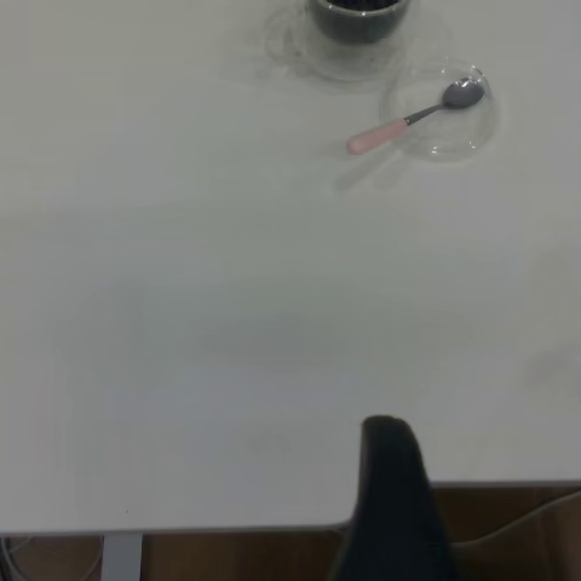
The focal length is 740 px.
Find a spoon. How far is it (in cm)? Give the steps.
Location: (462, 93)
Opposite edges: (348, 151), (481, 85)
Apparent size = √((481 − 348)² + (151 − 85)²) = 148 px
True size ≈ 11.9 cm
Depth = focal length × true size / apparent size = 740 × 11.9 / 148 = 59.5 cm
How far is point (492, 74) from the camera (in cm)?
59.5
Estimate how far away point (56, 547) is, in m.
1.177
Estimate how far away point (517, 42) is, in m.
0.609
